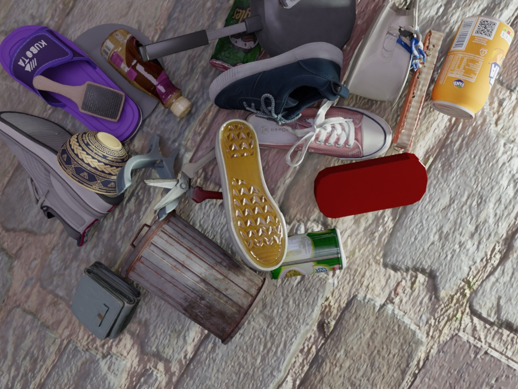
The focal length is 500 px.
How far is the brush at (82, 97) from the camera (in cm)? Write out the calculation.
Edge pixels: (32, 79), (122, 108)
Actual size across the line of sight ≈ 14.5 cm
Size in the image = √((122 - 32)² + (108 - 79)²) = 95 px
Depth = focal length × actual size / size in the image = 500 × 14.5 / 95 = 76.3 cm
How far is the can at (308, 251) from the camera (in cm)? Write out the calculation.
Edge pixels: (270, 273), (346, 261)
Actual size across the line of sight ≈ 12.3 cm
Size in the image = √((346 - 270)² + (273 - 261)²) = 77 px
Depth = focal length × actual size / size in the image = 500 × 12.3 / 77 = 79.9 cm
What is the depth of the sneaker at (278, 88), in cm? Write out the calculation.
Edge pixels: (211, 100), (342, 58)
Actual size across the line of sight ≈ 20.3 cm
Size in the image = √((342 - 211)² + (100 - 58)²) = 138 px
Depth = focal length × actual size / size in the image = 500 × 20.3 / 138 = 73.6 cm
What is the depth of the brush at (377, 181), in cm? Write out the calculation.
Edge pixels: (314, 196), (427, 174)
Actual size across the line of sight ≈ 18.1 cm
Size in the image = √((427 - 314)² + (196 - 174)²) = 115 px
Depth = focal length × actual size / size in the image = 500 × 18.1 / 115 = 78.7 cm
